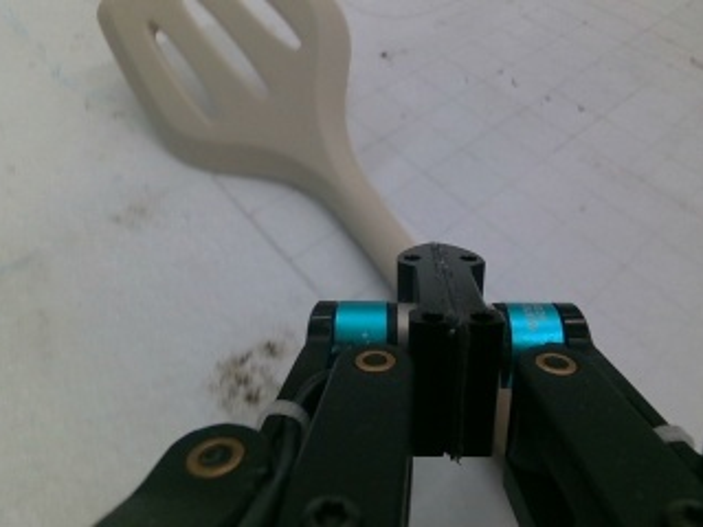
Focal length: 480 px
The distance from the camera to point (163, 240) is 15.7cm.
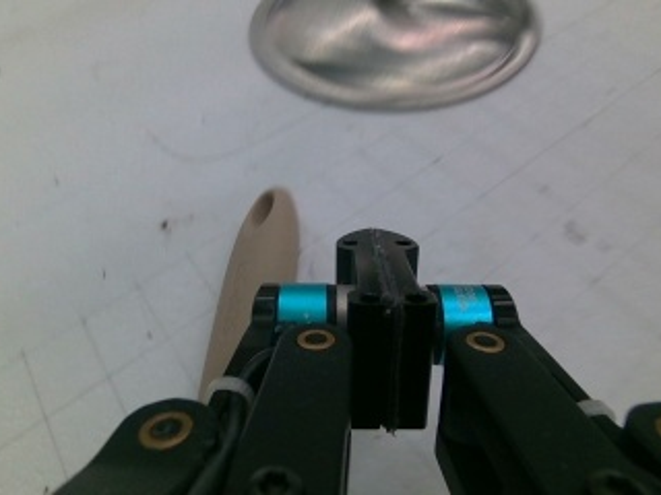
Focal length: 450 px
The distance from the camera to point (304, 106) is 20.2cm.
